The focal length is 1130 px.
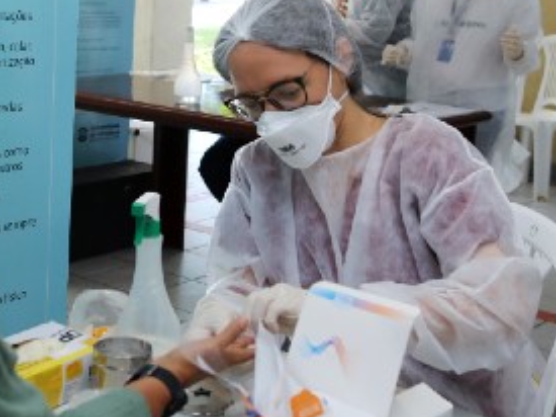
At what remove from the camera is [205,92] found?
14.7ft

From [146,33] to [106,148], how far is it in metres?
3.56

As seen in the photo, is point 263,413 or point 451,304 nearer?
point 263,413

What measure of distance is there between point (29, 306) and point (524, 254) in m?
1.06

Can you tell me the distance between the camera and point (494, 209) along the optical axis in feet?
5.29

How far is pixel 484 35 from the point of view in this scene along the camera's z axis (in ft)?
15.5

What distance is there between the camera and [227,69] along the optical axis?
1.75 m

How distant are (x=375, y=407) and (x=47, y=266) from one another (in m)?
1.26

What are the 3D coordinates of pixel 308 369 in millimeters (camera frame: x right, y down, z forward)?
(31, 170, 1211)

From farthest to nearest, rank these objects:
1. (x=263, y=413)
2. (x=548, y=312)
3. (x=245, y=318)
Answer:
(x=548, y=312)
(x=245, y=318)
(x=263, y=413)

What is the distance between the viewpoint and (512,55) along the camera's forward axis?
4.71m

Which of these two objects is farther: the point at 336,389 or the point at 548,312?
the point at 548,312

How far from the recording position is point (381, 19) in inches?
187

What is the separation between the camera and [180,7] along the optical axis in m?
8.42

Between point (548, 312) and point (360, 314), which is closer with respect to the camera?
point (360, 314)

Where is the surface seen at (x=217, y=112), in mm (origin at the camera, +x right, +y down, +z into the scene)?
(-219, -344, 4035)

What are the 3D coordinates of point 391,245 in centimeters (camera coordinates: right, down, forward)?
(16, 5, 168)

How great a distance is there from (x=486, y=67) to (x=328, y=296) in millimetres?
3674

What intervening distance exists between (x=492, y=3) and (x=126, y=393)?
3896mm

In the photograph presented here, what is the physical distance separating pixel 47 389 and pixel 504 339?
590 mm

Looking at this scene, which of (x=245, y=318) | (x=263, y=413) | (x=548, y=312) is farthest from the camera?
(x=548, y=312)

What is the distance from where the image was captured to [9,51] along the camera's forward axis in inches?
81.0

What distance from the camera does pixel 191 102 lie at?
4.27 m
